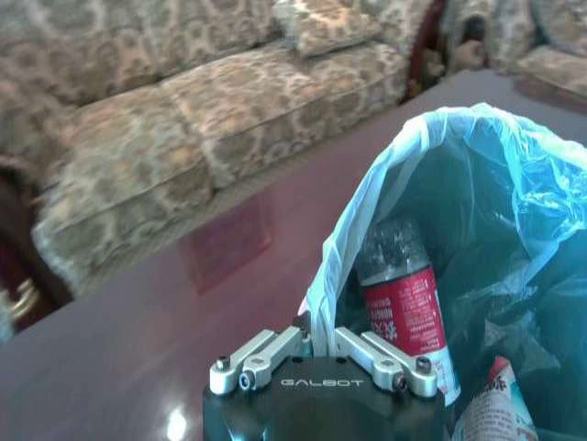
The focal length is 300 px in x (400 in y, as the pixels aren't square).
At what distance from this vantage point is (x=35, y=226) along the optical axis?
87.3 cm

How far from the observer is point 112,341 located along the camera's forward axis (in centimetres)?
54.5

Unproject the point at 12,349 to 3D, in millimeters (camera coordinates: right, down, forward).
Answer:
(-525, 177, 547)

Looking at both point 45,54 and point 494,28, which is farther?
point 494,28

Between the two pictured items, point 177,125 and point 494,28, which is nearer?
point 177,125

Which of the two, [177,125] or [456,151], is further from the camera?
[177,125]

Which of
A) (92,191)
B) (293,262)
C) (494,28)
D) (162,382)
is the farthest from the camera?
(494,28)

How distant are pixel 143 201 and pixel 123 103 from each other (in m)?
0.48

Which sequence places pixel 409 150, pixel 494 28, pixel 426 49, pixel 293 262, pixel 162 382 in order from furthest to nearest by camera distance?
pixel 426 49, pixel 494 28, pixel 293 262, pixel 162 382, pixel 409 150

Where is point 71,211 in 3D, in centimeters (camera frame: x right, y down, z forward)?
(-67.2, -2.2, 88.1)

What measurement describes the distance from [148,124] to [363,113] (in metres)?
0.92

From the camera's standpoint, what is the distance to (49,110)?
1010 millimetres

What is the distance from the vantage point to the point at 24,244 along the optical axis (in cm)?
87.2

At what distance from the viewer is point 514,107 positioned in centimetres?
98.6

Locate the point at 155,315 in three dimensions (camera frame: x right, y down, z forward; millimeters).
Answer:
(-274, 136, 575)

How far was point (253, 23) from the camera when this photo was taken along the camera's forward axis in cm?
156.4

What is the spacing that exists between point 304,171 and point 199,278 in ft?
1.18

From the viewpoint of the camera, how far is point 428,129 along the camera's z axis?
22.7 centimetres

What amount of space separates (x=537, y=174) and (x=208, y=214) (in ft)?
3.36

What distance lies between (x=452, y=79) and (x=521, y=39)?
0.55 metres

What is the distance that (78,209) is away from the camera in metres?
0.89

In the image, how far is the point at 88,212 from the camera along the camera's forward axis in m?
0.90

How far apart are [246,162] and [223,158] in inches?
3.60
